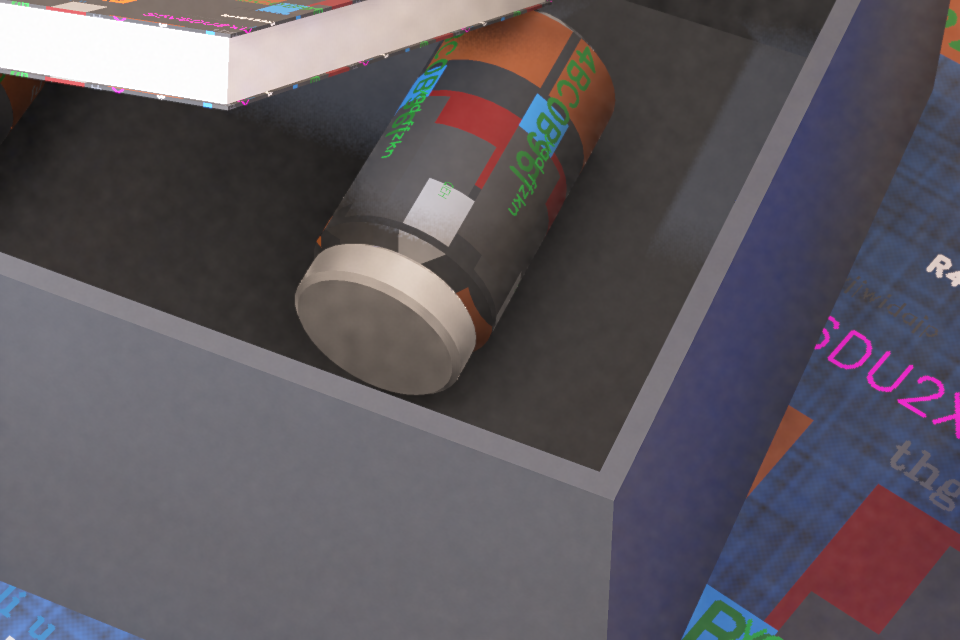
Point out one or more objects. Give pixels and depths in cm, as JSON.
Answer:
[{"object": "jar", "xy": [455, 202], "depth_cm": 76.7}]

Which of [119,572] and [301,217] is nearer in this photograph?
[119,572]

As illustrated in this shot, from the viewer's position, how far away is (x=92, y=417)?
2.147 ft

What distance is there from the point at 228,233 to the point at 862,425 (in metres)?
0.217

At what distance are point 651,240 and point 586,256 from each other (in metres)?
0.022

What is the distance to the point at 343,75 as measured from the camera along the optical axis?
877 millimetres

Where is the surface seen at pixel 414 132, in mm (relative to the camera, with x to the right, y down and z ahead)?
(-20, -58, 785)

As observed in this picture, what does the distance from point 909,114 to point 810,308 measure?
0.101 m

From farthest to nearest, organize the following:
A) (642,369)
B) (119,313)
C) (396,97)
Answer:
1. (396,97)
2. (642,369)
3. (119,313)

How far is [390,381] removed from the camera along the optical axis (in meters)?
0.788

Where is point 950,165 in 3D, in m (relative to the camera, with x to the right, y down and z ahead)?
(0.159, -0.052, 0.853)

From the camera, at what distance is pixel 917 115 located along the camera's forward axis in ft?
2.810

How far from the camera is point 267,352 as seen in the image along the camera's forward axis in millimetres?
602

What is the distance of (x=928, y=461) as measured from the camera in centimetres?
78.3

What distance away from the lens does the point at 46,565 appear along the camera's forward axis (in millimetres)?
739

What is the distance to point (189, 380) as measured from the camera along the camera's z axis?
61.7 cm

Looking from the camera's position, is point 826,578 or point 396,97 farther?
point 396,97

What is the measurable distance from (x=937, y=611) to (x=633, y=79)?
22.5cm
